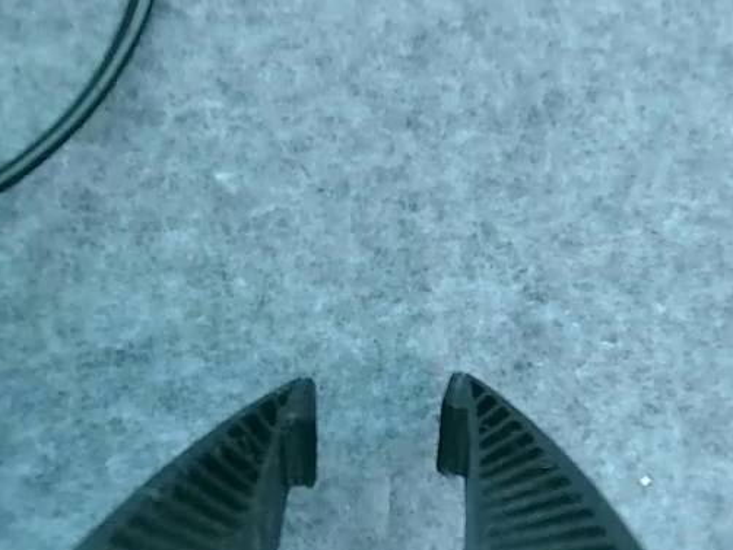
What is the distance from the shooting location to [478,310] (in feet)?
0.428

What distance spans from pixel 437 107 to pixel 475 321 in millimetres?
44

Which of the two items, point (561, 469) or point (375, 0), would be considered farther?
point (375, 0)

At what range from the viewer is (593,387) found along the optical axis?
131 millimetres

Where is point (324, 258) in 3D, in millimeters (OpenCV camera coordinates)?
(-8, -3, 128)

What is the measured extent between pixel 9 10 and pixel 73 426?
80 millimetres

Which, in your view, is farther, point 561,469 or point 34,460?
point 34,460

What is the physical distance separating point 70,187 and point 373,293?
0.198 feet

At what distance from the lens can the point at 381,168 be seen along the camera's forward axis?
0.131m

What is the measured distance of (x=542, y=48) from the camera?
0.138 metres

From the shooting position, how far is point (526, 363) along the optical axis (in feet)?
0.427

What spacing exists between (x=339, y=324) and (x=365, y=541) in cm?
4.1

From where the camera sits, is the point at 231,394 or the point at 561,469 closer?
the point at 561,469

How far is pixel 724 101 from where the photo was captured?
142 millimetres

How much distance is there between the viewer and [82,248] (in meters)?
0.123

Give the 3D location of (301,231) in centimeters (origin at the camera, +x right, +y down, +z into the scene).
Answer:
(-1.3, -0.9, 12.8)

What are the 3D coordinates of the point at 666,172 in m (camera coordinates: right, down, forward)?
(0.063, -0.021, 0.138)

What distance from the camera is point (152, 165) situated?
0.126 metres

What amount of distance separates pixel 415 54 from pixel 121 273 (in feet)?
0.238

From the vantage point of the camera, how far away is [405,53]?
0.134 m

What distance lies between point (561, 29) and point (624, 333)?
0.065m
